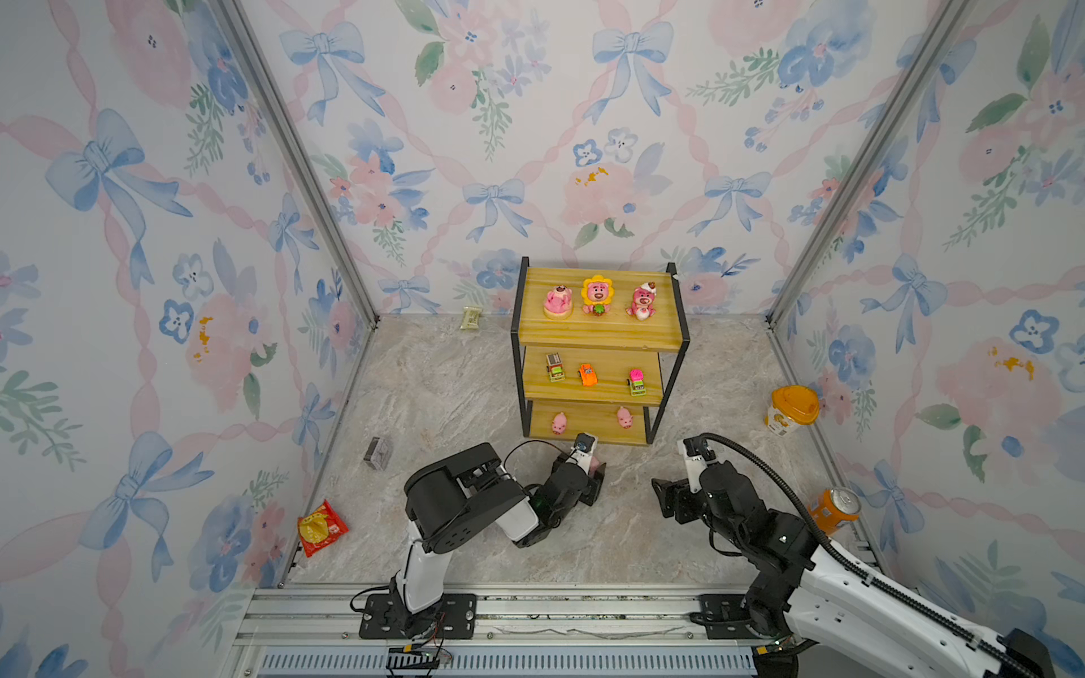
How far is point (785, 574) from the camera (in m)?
0.572
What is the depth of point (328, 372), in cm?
105.7
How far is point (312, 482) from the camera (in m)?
0.969
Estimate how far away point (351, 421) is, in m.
1.027
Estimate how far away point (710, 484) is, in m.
0.617
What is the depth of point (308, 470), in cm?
96.0
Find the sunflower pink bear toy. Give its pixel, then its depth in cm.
(597, 291), 72.1 cm
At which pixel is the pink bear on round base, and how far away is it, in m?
(559, 304), 0.728 m
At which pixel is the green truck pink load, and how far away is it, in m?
(637, 381), 0.835 m
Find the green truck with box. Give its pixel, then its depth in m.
(554, 361), 0.855 m
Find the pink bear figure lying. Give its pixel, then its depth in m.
(642, 301), 0.716 m
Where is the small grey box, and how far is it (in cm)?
(377, 453), 90.6 cm
